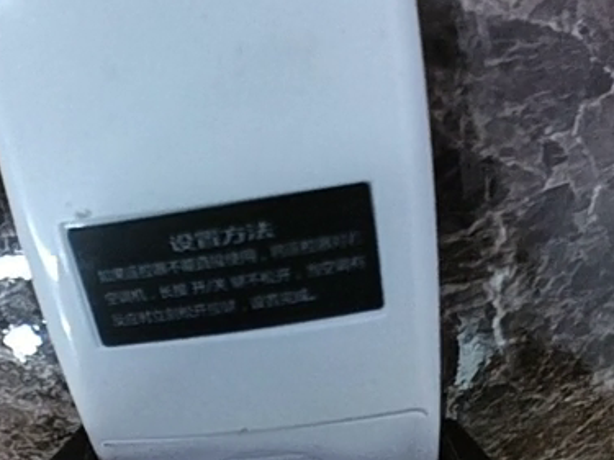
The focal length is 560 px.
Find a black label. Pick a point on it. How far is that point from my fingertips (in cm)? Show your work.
Where the fingertips would meet: pixel (272, 449), depth ≈ 9.4 cm
Black label: pixel (280, 261), depth ≈ 6.6 cm
Ahead = object depth - fingertip depth = 6.6 - 9.4 = -2.8 cm
Right of the fingertips ≈ 0.1 cm
Down from the fingertips ≈ -4.1 cm
Straight-line distance = √(ahead² + right² + down²) = √((-2.8)² + 0.1² + (-4.1)²) = 5.0 cm
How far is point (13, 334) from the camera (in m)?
0.089
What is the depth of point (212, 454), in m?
0.074
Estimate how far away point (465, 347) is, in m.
0.090
